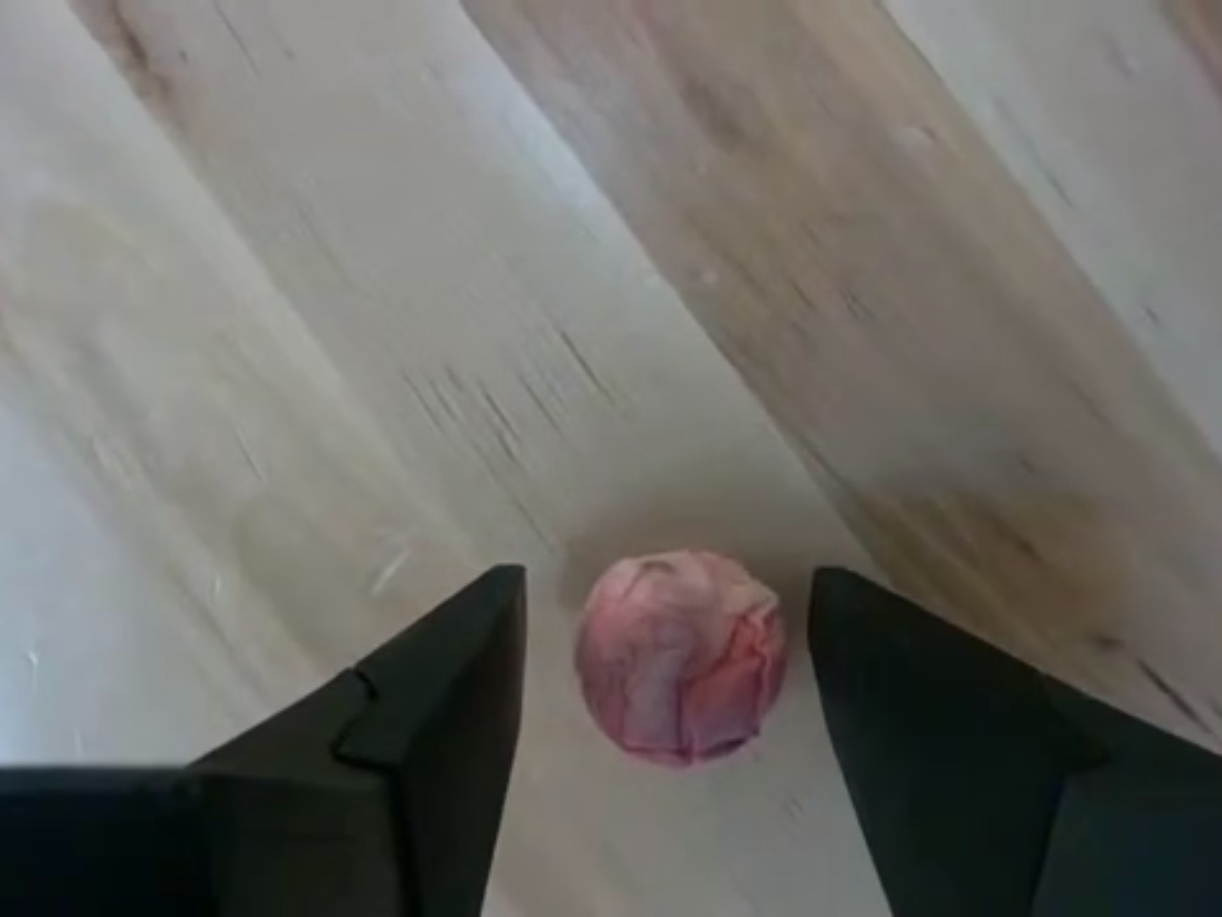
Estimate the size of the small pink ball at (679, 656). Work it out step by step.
True size ≈ 2.5 cm
Edges: (679, 551), (679, 765)
Size in the image = 765 − 551 = 214 px
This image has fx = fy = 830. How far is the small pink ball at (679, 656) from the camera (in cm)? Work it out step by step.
Distance = focal length × true size ÷ size in the image = 830 × 2.5 ÷ 214 = 9.7 cm
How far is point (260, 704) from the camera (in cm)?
11.6
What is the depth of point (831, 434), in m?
0.11
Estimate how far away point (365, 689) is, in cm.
7.0
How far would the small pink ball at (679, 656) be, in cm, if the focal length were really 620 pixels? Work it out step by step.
Distance = focal length × true size ÷ size in the image = 620 × 2.5 ÷ 214 = 7.2 cm
